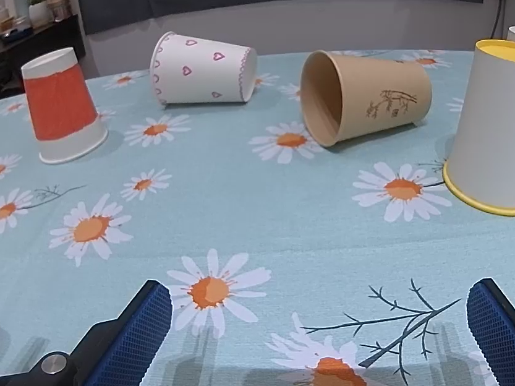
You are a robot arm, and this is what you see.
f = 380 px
Suppose the image is cut down the middle and the two halves trade places. Would the orange cup seen at (60, 106) then sit in the right-hand half?
Yes
If something is placed just left of the orange cup seen at (60, 106) in the picture, is it on the side of the orange cup seen at (60, 106) that faces the brown cup seen at (365, 104)?
No
Which way, right or left in the camera's view, would the white heart cup seen at (203, 68) move if kicked on the side turned toward the brown cup seen at (365, 104)?
Left
If a robot wrongly reported which side of the yellow-rimmed cup seen at (504, 126) the white heart cup seen at (203, 68) is on, what did it report, right or left?
Right
A graduated filter darkens the photo progressively toward its bottom edge. Which of the yellow-rimmed cup seen at (504, 126) or the white heart cup seen at (203, 68) gets darkened more?
The yellow-rimmed cup
If every pixel's y were replaced by height minus y, which side would the yellow-rimmed cup seen at (504, 126) land on, right or left?
Right
